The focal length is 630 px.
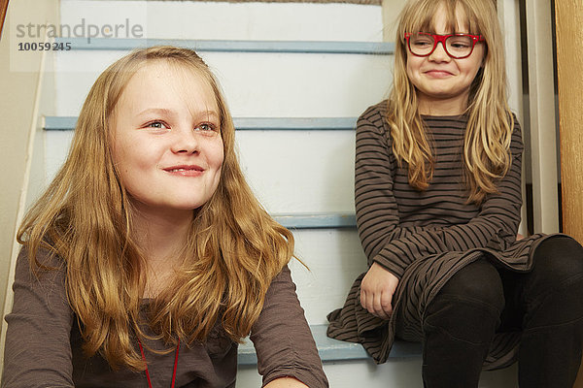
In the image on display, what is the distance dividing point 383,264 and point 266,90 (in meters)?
0.70

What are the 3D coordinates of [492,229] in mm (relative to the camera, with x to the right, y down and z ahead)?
(381, 67, 1190)

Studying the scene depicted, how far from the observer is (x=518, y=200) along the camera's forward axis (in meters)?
1.27

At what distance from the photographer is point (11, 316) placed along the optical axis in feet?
2.78

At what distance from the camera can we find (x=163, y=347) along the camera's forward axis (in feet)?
3.12

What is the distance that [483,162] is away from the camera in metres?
1.28

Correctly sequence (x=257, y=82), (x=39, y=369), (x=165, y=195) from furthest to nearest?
1. (x=257, y=82)
2. (x=165, y=195)
3. (x=39, y=369)

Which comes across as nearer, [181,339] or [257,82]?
[181,339]

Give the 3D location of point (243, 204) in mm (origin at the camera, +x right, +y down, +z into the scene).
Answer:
(-80, 17, 1041)

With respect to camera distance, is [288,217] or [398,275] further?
[288,217]

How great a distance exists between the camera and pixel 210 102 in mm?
975

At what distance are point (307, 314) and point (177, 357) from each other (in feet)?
1.50

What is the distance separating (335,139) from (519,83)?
1.42ft

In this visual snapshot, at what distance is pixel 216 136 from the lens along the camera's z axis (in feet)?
3.19

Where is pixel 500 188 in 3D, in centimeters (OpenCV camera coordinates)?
(42, -1, 126)

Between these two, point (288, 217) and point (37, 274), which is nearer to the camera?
point (37, 274)

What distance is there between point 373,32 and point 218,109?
3.61 ft

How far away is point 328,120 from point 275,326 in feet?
2.31

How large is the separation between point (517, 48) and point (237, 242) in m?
0.82

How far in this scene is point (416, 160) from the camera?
1.27 m

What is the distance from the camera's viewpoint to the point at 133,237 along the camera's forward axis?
984 millimetres

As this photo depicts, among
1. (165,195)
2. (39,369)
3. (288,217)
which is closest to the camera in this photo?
(39,369)

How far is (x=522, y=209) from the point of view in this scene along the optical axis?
1.38 m
